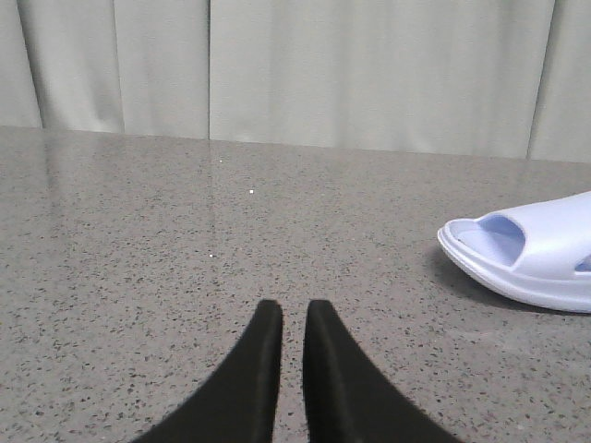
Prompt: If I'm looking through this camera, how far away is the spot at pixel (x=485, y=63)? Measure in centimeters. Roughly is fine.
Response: approx. 58 centimeters

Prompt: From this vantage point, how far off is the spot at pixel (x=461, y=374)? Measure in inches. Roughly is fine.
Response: approx. 9 inches

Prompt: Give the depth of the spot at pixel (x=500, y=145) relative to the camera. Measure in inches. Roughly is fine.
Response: approx. 24 inches

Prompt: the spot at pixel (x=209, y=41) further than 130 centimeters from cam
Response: nope

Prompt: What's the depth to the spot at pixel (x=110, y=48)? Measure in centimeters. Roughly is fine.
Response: approx. 60 centimeters

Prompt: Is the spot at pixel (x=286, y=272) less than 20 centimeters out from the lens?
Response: nope

